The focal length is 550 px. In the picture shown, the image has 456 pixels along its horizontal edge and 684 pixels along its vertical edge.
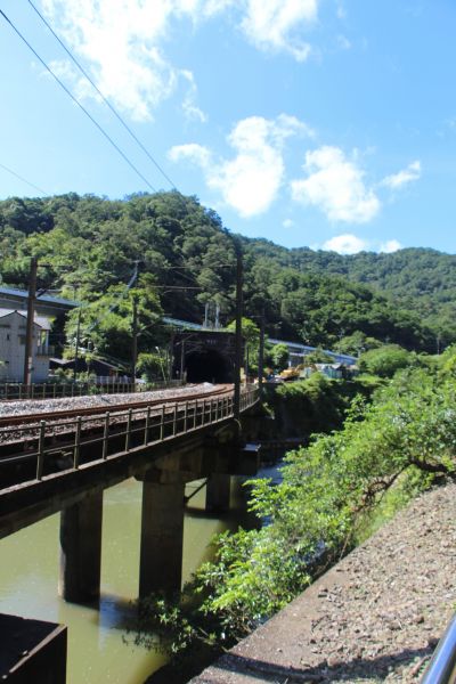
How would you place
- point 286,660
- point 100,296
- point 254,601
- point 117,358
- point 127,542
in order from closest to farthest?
1. point 286,660
2. point 254,601
3. point 127,542
4. point 117,358
5. point 100,296

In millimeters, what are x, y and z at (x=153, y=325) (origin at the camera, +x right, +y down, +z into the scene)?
(-9242, -2046, 67938)

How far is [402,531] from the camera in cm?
1064

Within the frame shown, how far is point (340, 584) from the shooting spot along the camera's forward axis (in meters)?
8.04

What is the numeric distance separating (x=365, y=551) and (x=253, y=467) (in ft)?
32.1

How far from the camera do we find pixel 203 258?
6334 cm

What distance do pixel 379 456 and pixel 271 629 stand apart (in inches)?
347

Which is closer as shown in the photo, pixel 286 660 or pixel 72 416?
pixel 286 660

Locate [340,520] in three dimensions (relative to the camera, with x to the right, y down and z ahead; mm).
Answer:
(2353, 3738, 11500)

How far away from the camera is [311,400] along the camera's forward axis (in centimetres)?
6188

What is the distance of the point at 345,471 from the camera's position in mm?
14391

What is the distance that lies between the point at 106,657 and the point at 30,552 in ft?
25.3

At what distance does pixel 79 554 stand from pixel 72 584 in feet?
2.49

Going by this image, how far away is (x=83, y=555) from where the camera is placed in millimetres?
14797

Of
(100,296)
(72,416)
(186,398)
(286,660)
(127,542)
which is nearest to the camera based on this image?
(286,660)

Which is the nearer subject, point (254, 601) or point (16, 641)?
point (16, 641)

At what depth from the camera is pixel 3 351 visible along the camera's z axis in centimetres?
4831

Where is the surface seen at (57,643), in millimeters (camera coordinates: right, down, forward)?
(-1922, 3401, 6191)

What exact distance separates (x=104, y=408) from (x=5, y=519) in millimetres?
8677

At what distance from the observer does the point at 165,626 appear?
11844mm

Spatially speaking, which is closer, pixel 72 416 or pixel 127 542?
pixel 72 416

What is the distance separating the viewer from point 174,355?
190 feet

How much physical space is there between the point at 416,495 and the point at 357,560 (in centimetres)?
544
